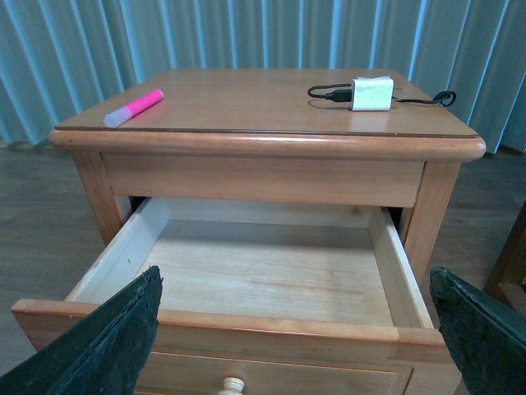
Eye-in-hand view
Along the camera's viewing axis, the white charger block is 392 mm out.
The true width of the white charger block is 46 mm.
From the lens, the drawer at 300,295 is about 413 mm away.
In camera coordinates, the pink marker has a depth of 403 mm.
